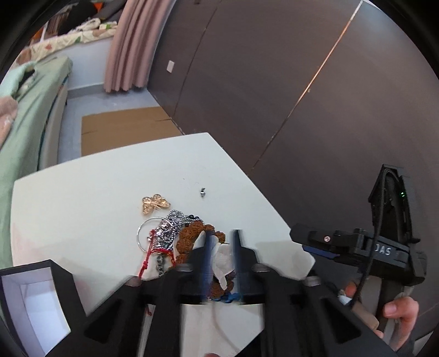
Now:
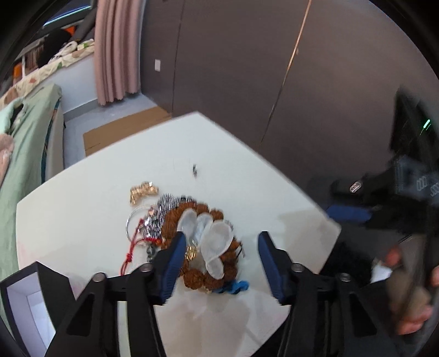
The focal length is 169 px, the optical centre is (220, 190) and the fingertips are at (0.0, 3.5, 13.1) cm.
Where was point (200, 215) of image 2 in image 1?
[209, 236]
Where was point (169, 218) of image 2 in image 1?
[184, 235]
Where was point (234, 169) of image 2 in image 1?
[236, 197]
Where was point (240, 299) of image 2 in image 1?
[232, 308]
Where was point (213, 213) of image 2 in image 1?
[218, 235]
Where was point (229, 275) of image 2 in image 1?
[229, 287]
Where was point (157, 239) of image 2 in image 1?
[168, 251]
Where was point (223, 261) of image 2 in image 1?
[226, 277]
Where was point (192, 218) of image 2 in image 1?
[203, 238]
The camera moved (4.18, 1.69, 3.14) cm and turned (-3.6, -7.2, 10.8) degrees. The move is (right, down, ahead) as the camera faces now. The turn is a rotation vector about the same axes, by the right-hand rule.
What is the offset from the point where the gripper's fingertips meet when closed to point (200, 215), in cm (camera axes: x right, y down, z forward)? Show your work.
Same point in image 1: (209, 236)
Lens distortion: small
Without the rotation = (209, 236) rotated by (3.6, 7.2, -10.8) degrees = (238, 224)
Disparity in x = 238 − 200 = 38 px
Pixels from centre = 238 − 220 = 18 px
Depth = (focal length × move right − pixels from centre × move ahead) / disparity = (169 × 4.18 − 18 × 3.14) / 38 = (706.42 − 56.52) / 38 = 649.9 / 38 = 17.1 cm
Right of the camera = (x − centre x) × depth / focal length = (200 − 220) × 17.1 / 169 = -2.0 cm
Down from the camera = (y − centre y) × depth / focal length = (215 − 190) × 17.1 / 169 = 2.5 cm
Offset = (right, down, depth) − fingertips = (-2.0, 2.5, 17.1) − (0.0, 3.5, 13.1) = (-2.0, -1.0, 4.0) cm
Between the fingers? no
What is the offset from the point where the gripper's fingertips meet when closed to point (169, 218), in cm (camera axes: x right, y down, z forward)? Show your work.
Same point in image 1: (184, 235)
Lens distortion: small
Without the rotation = (184, 235) rotated by (3.6, 7.2, -10.8) degrees = (214, 227)
Disparity in x = 214 − 169 = 45 px
Pixels from centre = 214 − 220 = -6 px
Depth = (focal length × move right − pixels from centre × move ahead) / disparity = (169 × 4.18 − (-6) × 3.14) / 45 = (706.42 − (-18.84)) / 45 = 725.26 / 45 = 16.1 cm
Right of the camera = (x − centre x) × depth / focal length = (169 − 220) × 16.1 / 169 = -4.9 cm
Down from the camera = (y − centre y) × depth / focal length = (218 − 190) × 16.1 / 169 = 2.7 cm
Offset = (right, down, depth) − fingertips = (-4.9, 2.7, 16.1) − (0.0, 3.5, 13.1) = (-4.9, -0.8, 3.0) cm
Between the fingers? no
